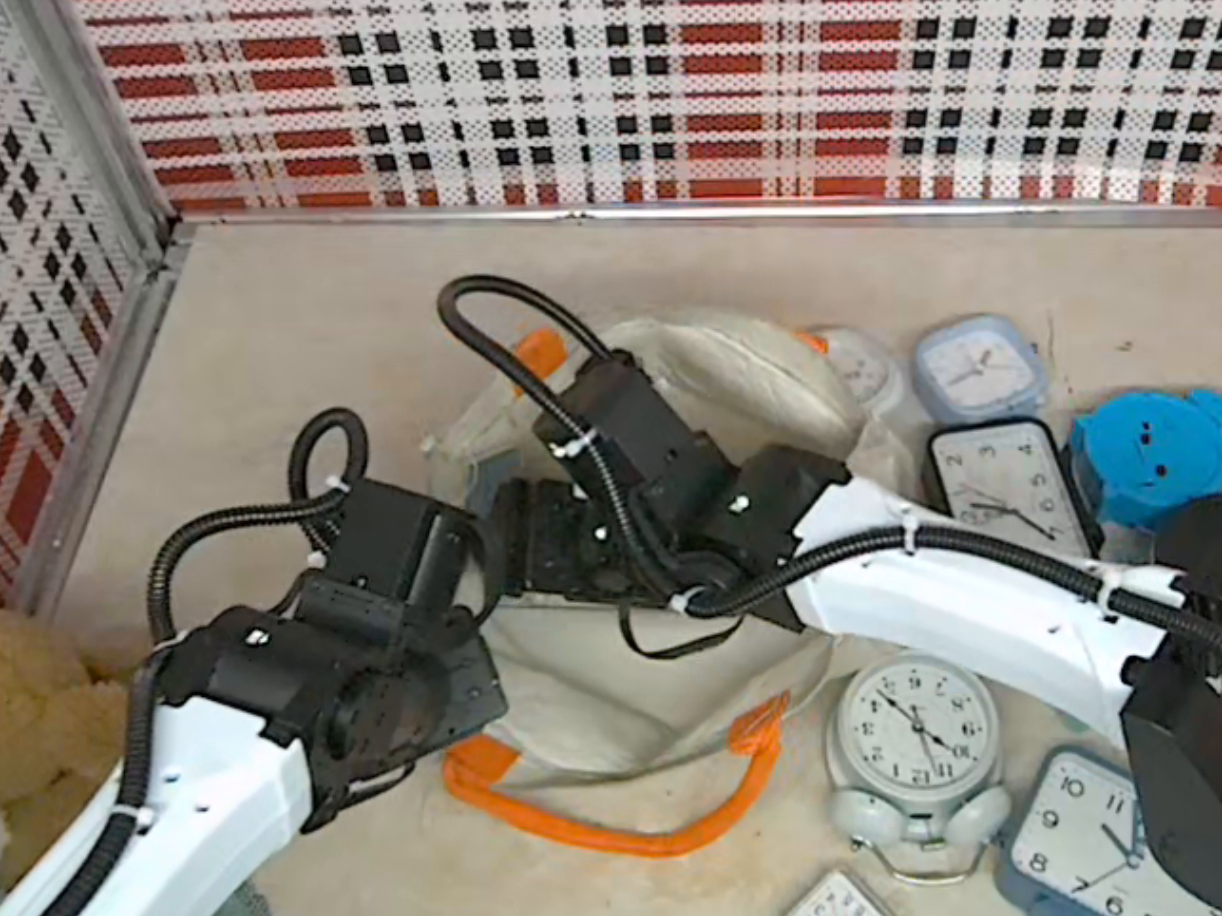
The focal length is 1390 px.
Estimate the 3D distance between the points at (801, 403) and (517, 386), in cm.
21.3
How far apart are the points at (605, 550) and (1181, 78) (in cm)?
70.6
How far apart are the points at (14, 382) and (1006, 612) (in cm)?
83.0
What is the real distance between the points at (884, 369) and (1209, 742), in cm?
59.1
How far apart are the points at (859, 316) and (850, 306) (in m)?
0.017
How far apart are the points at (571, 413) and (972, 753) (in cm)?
37.2
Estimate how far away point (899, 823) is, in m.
0.857
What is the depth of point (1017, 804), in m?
0.854
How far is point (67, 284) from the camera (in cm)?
115.2
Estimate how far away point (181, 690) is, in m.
0.552
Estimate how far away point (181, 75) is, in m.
1.152
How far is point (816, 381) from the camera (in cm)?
83.3
